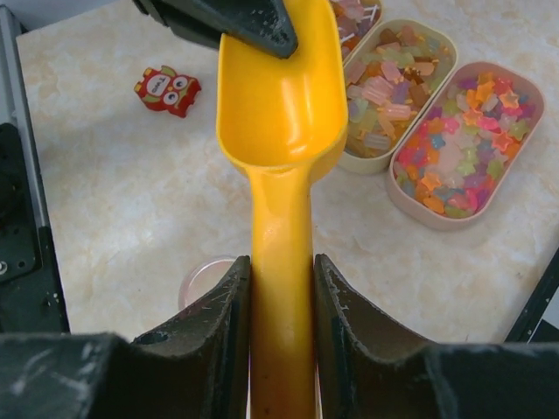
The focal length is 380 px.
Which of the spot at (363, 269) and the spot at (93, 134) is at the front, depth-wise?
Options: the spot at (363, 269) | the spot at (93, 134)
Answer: the spot at (363, 269)
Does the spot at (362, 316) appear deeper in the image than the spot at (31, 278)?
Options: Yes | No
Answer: No
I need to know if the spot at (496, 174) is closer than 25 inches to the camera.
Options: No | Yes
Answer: Yes
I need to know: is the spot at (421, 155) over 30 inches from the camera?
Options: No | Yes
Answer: No
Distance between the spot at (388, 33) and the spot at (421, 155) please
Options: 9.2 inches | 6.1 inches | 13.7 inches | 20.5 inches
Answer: 6.1 inches
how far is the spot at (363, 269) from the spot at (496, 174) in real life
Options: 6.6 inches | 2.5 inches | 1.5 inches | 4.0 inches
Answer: 6.6 inches
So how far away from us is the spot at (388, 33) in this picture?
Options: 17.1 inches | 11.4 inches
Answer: 17.1 inches
